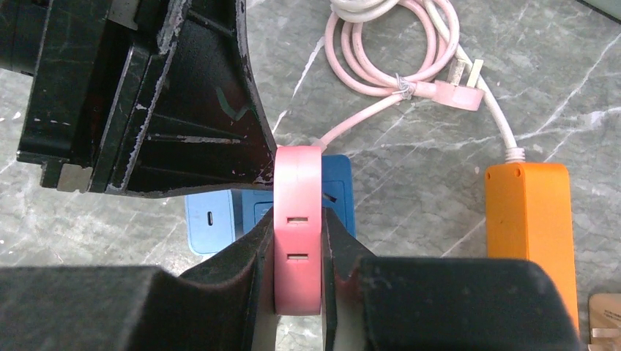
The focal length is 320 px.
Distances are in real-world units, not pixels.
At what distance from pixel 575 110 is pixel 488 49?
0.088 meters

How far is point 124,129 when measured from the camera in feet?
0.308

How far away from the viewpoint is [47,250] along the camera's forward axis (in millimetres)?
251

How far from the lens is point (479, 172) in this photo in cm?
25.8

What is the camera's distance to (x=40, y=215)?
25.3 centimetres

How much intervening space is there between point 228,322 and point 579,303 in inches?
11.91

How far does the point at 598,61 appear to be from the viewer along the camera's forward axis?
26.5cm

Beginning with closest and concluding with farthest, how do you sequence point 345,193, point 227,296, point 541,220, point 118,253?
1. point 227,296
2. point 345,193
3. point 541,220
4. point 118,253

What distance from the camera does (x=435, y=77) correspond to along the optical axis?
263 mm

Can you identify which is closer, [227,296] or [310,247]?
[227,296]

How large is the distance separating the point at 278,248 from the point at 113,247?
20.9 cm

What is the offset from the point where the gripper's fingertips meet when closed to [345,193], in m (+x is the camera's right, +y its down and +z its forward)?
(0.021, -0.009, 0.017)

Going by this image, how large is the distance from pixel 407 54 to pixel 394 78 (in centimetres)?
3.4

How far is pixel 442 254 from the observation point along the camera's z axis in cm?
25.3

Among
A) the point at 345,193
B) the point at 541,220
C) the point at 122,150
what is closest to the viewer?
the point at 122,150

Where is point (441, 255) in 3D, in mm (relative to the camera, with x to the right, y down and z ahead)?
(100, 65, 253)

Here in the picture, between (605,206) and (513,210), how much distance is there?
0.105 metres

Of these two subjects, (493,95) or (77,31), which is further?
(493,95)

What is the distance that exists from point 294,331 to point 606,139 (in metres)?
0.300

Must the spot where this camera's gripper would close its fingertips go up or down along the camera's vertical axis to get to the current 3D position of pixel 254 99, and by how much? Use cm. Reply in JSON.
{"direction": "up", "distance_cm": 4.8}

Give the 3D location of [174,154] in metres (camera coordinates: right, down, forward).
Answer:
(-0.054, -0.007, 0.121)

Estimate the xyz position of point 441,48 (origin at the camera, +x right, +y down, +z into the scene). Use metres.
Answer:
(0.102, -0.103, 0.259)

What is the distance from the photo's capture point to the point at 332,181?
0.547ft

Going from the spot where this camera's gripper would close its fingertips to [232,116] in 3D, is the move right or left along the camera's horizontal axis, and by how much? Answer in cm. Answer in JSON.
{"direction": "left", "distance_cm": 2.8}

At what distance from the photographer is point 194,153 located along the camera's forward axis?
0.126 metres

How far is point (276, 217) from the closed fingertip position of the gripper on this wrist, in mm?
42
